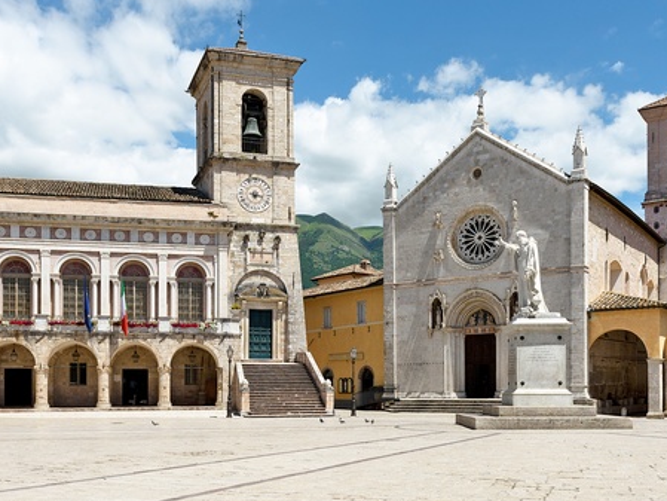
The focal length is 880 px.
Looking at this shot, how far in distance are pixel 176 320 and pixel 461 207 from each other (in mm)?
15248

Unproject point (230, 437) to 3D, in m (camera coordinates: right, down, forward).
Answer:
(-2.69, 4.90, 22.93)

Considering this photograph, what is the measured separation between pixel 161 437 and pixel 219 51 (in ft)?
92.9

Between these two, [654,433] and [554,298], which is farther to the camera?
[554,298]

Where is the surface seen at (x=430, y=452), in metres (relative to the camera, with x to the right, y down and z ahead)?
(1.97, 4.12, 17.99)

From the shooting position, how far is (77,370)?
4272 cm

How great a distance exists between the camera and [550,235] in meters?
41.0

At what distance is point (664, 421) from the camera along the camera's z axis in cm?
3530

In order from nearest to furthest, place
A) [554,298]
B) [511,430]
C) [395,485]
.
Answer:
1. [395,485]
2. [511,430]
3. [554,298]

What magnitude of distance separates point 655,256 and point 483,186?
14858 millimetres

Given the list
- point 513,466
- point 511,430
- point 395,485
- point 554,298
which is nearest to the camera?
point 395,485

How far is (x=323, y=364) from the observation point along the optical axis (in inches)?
2183

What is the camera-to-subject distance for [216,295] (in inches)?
1748

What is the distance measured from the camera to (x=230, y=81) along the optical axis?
47.2 m

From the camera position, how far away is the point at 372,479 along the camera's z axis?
43.5ft

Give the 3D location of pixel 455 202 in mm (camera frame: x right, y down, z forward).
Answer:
(6129, -2397, 44455)

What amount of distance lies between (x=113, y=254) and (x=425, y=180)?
53.5ft

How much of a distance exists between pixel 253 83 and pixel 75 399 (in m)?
19.0

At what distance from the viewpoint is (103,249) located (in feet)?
140

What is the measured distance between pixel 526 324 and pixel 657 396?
1554cm

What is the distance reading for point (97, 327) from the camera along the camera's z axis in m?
41.4

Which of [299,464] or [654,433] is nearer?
[299,464]

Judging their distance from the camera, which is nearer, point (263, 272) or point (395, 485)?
point (395, 485)
